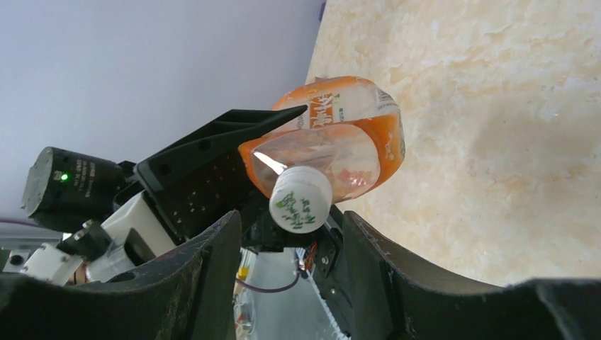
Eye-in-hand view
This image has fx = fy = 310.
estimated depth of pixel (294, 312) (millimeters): 658
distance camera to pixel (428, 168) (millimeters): 376
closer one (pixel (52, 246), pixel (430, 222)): pixel (52, 246)
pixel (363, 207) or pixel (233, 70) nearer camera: pixel (363, 207)
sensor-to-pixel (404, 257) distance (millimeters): 90
